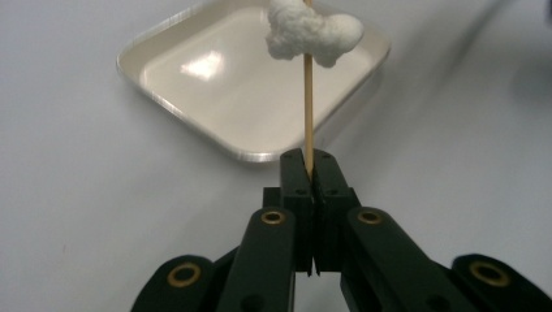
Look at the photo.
Q: Estimate depth: pixel (460,207). (Unit: centimeters) Round it.
A: 14 cm
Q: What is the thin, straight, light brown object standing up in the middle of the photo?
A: It is a wooden stick, like a skewer.
Q: Are the camera and pixel (93,25) more than 20 cm apart?
A: yes
Q: So how far away from us is pixel (419,57) in this picture (centimeters)? Round it.
A: 22 cm
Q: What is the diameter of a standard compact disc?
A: 12 cm
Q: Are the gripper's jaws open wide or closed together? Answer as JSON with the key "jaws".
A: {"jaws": "closed"}
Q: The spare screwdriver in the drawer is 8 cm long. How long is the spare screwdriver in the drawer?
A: 8 cm
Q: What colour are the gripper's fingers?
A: The gripper's fingers are black.
Q: Need depth of the white tray located at (228,98) from the camera. (Unit: centimeters) Round it.
A: 19 cm
